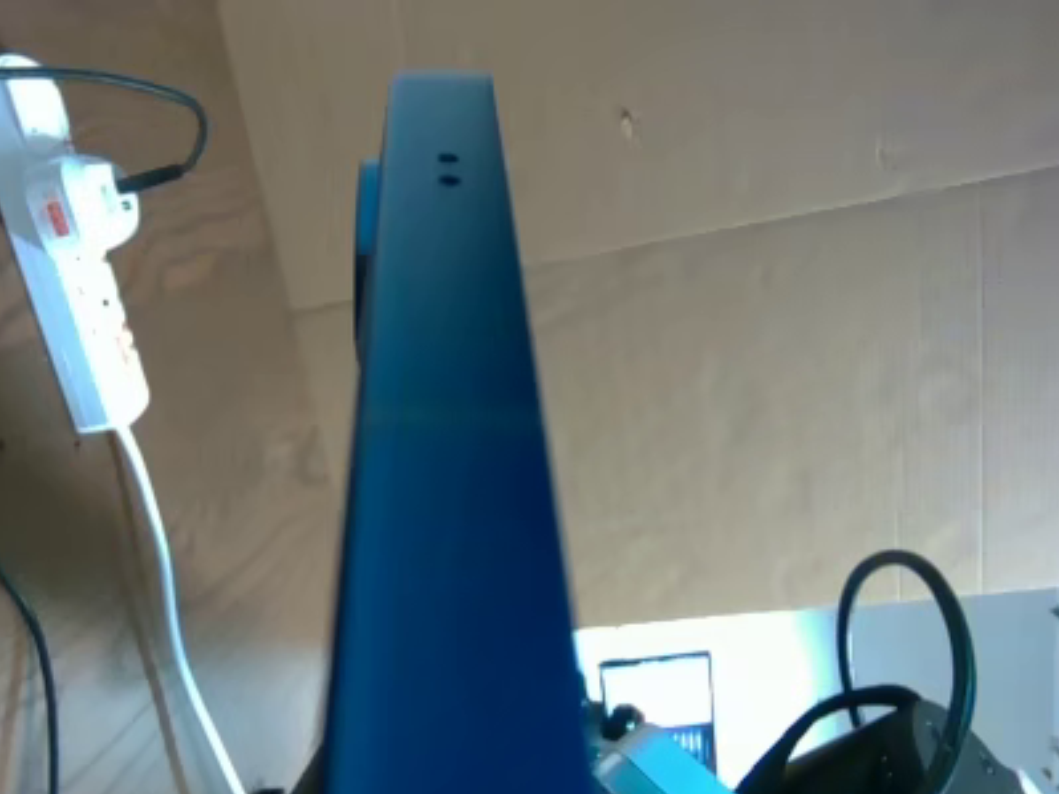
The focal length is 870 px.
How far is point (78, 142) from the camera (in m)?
0.557
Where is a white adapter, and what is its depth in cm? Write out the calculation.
Location: (70, 216)
Edges: (25, 80), (140, 414)
Apparent size = √((140 - 25)² + (414 - 80)²) = 353 px
Actual size ≈ 19.0 cm
Depth = focal length × actual size / apparent size = 870 × 19.0 / 353 = 46.8 cm
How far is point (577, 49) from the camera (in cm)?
76.2
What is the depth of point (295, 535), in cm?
83.6
